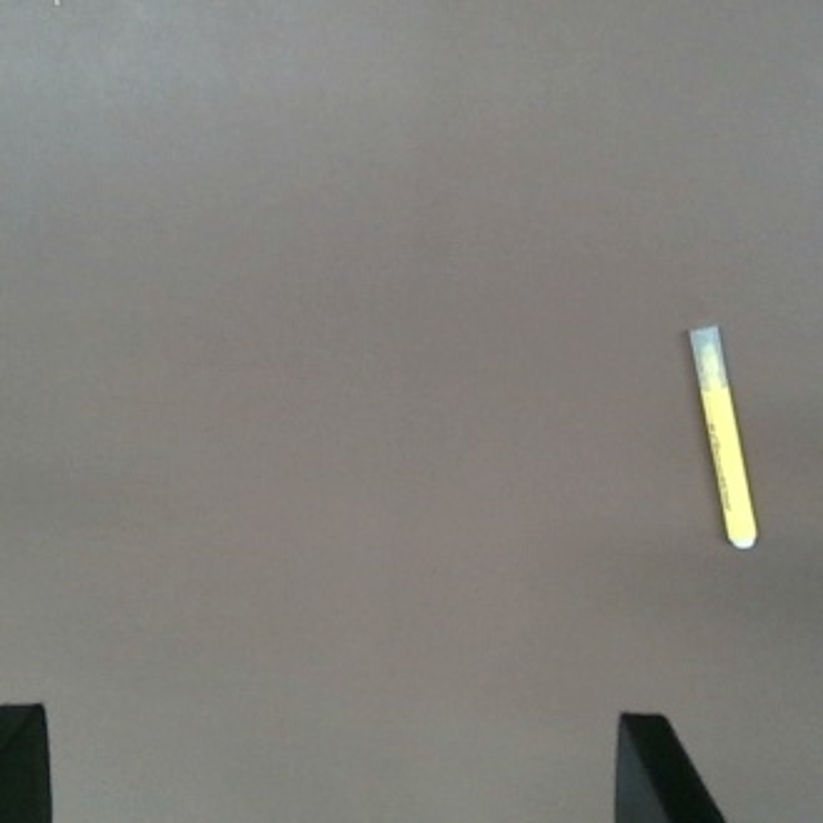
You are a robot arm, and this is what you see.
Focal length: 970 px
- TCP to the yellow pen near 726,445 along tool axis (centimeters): 38.9
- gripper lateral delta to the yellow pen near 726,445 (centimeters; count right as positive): +19.9
